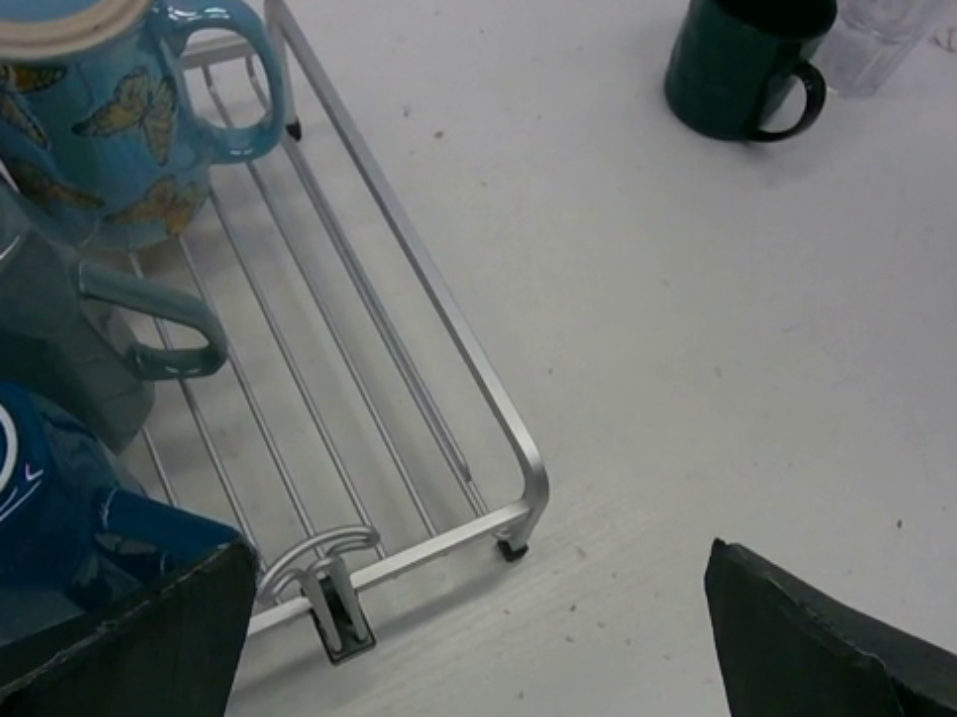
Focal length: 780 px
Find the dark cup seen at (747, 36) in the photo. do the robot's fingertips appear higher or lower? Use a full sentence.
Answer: In the photo, the robot's fingertips appear lower than the dark cup seen at (747, 36).
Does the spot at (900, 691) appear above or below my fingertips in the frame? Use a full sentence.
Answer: In the frame, the spot at (900, 691) is below the fingertips.
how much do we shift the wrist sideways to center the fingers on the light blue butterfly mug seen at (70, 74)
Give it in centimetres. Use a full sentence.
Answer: The off-center distance of the light blue butterfly mug seen at (70, 74) from the gripper centerline is 15.3 centimetres to the left.
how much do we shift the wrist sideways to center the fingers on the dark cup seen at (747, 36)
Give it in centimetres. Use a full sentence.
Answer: The off-center distance of the dark cup seen at (747, 36) from the gripper centerline is 14.9 centimetres to the right.
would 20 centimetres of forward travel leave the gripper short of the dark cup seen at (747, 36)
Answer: yep
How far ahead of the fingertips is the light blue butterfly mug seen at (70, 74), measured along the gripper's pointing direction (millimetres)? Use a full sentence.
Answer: Counting only the direction the gripper points, the light blue butterfly mug seen at (70, 74) is ahead of the jaw tips by 213 millimetres.
